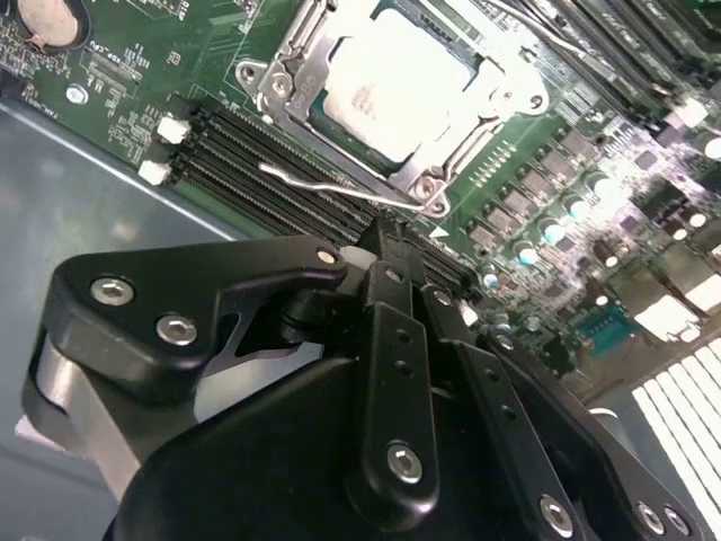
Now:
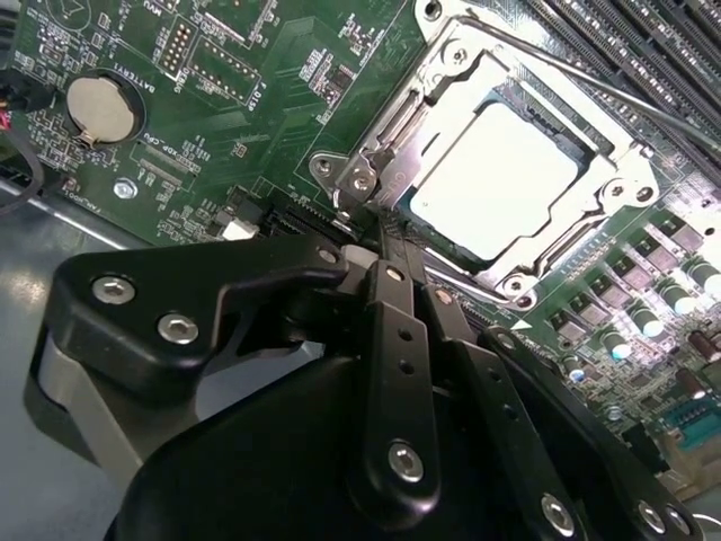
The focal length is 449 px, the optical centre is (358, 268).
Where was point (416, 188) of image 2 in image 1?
[327, 91]
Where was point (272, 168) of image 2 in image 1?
[203, 76]
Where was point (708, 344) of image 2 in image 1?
[609, 253]
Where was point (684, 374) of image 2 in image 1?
[593, 285]
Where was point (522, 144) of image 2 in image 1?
[416, 49]
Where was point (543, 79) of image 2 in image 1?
out of view
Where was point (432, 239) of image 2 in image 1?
[349, 144]
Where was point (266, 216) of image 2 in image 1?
[195, 114]
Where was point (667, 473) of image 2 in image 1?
[575, 375]
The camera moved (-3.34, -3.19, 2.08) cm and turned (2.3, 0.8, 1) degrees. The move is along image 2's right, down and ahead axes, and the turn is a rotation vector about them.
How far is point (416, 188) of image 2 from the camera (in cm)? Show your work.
Match in image 1: (327, 91)
Lens distortion: small
With the camera's turn undone = (327, 91) rotated by (-2.3, -0.8, -1) degrees = (318, 112)
Disparity in x = 318 - 416 = -98 px
Pixels from centre = 318 - 358 = -40 px
Depth = (focal length * move right - pixels from centre * move ahead) / disparity = (449 * (-3.34) - (-40) * 2.08) / (-98) = (-1499.66 - (-83.2)) / (-98) = -1416.46 / (-98) = 14.5 cm
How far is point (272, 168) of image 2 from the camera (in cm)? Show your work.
Match in image 1: (203, 76)
Lens distortion: small
With the camera's turn undone = (203, 76) rotated by (-2.3, -0.8, -1) degrees = (195, 99)
Disparity in x = 195 - 272 = -77 px
Pixels from centre = 195 - 358 = -163 px
Depth = (focal length * move right - pixels from centre * move ahead) / disparity = (449 * (-3.34) - (-163) * 2.08) / (-77) = (-1499.66 - (-339.04)) / (-77) = -1160.62 / (-77) = 15.1 cm
